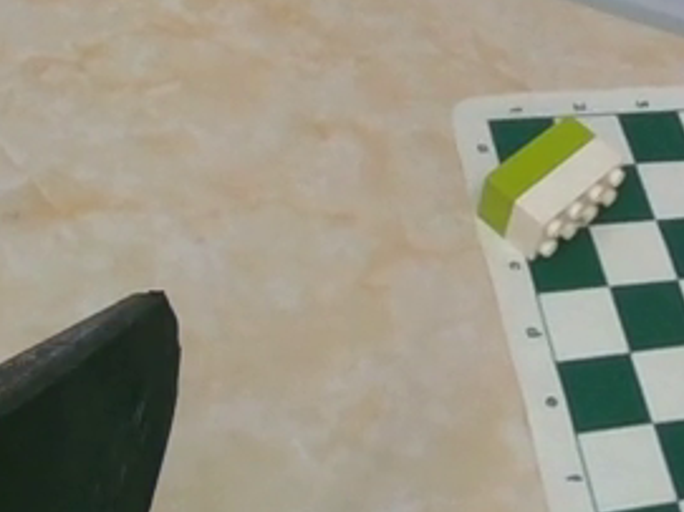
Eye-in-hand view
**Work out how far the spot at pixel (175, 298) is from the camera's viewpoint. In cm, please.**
51.9cm.

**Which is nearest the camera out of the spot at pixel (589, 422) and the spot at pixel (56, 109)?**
The spot at pixel (589, 422).

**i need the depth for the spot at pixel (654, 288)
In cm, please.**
53.1cm.

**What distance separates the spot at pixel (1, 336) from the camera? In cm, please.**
50.6cm.

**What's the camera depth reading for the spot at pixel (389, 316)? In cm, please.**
51.8cm.

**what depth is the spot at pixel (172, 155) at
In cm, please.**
56.5cm.

